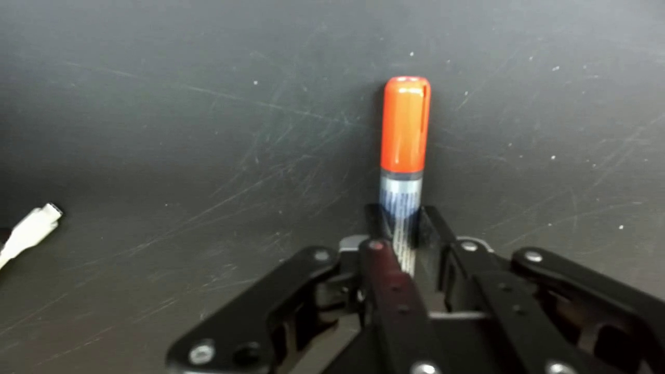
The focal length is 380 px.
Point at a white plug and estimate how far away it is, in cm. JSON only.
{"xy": [31, 231], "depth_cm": 17.7}
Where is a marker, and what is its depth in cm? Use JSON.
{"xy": [400, 179], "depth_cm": 16.0}
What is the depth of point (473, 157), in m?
0.174
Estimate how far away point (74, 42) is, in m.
0.152
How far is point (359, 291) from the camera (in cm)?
12.2
